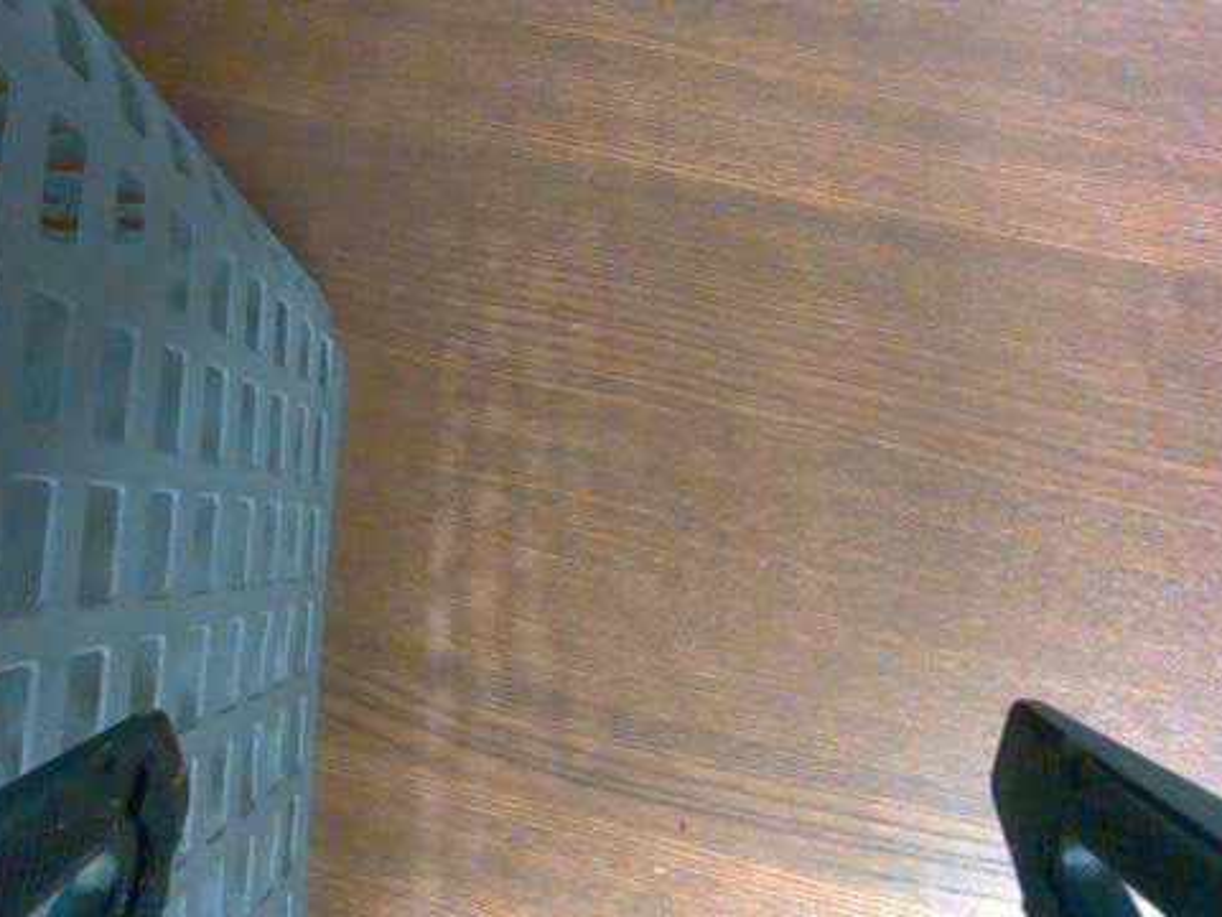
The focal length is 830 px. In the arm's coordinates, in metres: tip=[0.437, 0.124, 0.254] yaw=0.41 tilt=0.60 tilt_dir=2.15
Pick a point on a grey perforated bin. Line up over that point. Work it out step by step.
Grey perforated bin: pixel (52, 556)
Spot straight below the gripper: (661, 621)
Error right in the image: about -0.115 m
Error up in the image: about 0.023 m
Image right, in the arm's axes = (cos(yaw), sin(yaw)) = (cos(0.41), sin(0.41)) = (0.917, 0.399)
Image up, in the arm's axes = (-sin(yaw), cos(yaw)) = (-0.399, 0.917)
Move = error right * image right + error up * image up = -0.115 * (0.917, 0.399) + 0.023 * (-0.399, 0.917) = (-0.115, -0.025) m
New position = tip + move = (0.437, 0.124) + (-0.115, -0.025) = (0.322, 0.099) m
Distance to move = sqrt((-0.115)^2 + (-0.025)^2) = 0.118 m
Lined up to begin with (within 0.02 m)? 0.118 >= 0.02, so no
